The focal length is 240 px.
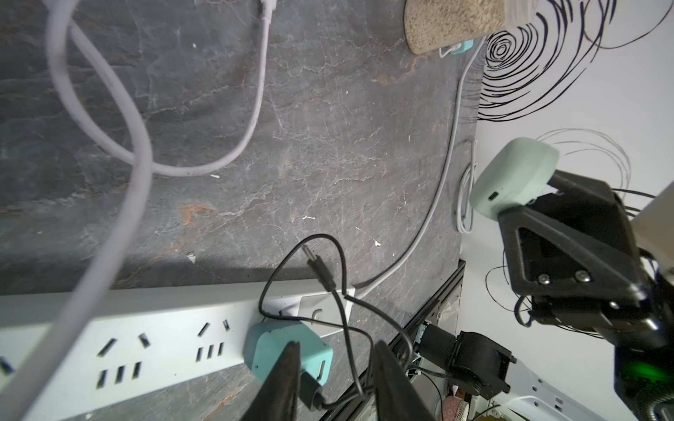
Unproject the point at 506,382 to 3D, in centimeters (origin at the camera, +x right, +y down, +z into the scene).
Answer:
(26.3, 24.4, 36.2)

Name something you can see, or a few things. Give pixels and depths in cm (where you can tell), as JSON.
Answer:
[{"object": "teal charger", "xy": [270, 338], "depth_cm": 15.2}, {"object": "thin black cable", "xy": [265, 288]}, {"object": "pale green headset case", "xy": [514, 181], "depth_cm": 15.2}, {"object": "power strip", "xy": [146, 328], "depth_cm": 11.7}]

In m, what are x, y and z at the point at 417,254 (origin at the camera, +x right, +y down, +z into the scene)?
(0.150, 0.072, 0.432)

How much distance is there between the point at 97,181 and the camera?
0.119 m

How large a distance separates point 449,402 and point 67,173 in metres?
0.935

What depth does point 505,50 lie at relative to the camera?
1.811 ft

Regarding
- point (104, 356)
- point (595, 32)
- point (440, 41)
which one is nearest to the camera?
point (104, 356)

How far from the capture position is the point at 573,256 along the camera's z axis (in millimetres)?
148

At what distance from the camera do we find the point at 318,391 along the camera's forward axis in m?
0.131

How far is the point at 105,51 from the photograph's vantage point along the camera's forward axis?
11.3 cm

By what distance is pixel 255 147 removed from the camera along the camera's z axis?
176 millimetres

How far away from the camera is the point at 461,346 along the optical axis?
415 millimetres

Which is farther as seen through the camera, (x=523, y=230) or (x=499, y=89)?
(x=499, y=89)

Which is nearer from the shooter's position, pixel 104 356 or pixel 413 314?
pixel 104 356

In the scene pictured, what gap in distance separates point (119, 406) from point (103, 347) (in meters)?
0.066

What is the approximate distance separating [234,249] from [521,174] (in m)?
0.202

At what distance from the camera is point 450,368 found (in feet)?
1.354

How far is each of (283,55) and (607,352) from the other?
85.3 centimetres
